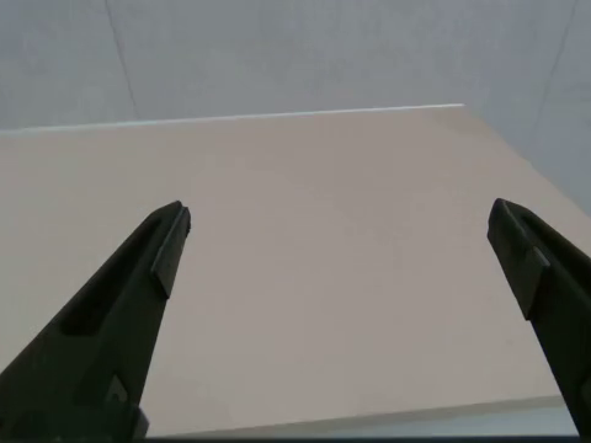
Guess how far the counter seen at [326, 160] is from the lens.
[a] 0.868 m
[b] 0.581 m
b
Is it the case that the point at [390, 222] is closer to the camera than the point at [67, 65]?
[a] No
[b] Yes
b
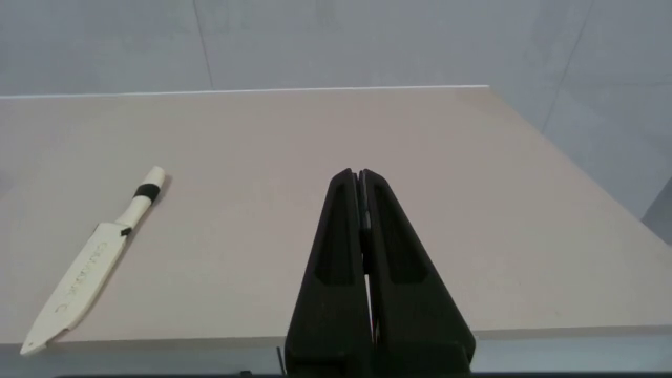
Guess how far the knife seen at [95, 257] is from the lens.
[a] 0.123 m
[b] 0.217 m
[c] 0.381 m
[d] 0.670 m
c
Is it the case that the point at [435, 332] is closer to the camera than the point at [579, 314]?
[a] Yes
[b] No
a
